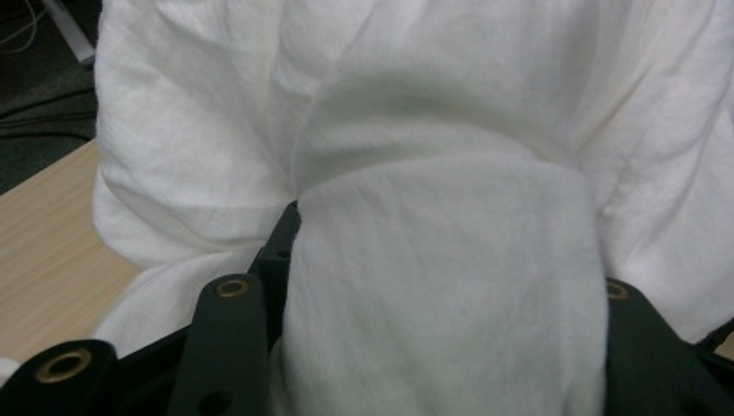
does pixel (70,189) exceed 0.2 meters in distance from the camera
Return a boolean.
True
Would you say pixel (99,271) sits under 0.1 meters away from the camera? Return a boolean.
False
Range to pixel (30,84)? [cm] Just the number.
134.0
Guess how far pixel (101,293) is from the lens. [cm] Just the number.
29.3
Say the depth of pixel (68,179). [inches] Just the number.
13.8
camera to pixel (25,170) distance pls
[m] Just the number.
1.152
